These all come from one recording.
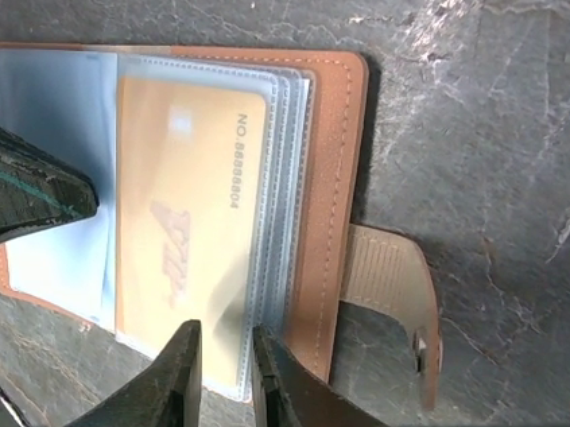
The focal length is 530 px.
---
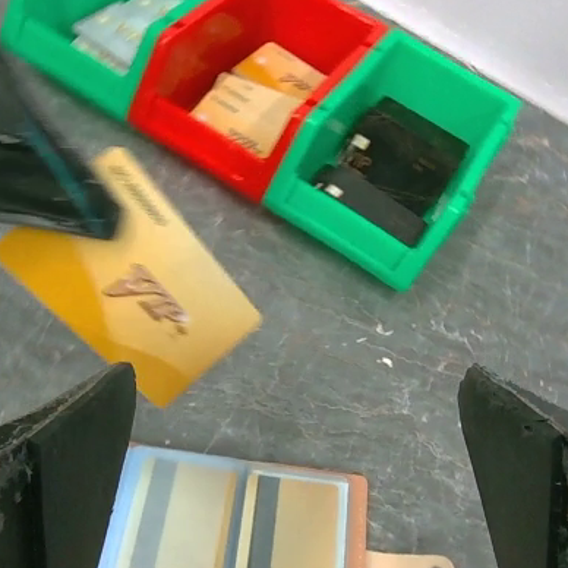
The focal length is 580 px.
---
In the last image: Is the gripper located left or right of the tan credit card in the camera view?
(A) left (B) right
(B) right
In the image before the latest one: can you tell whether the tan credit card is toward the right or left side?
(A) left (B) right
(A) left
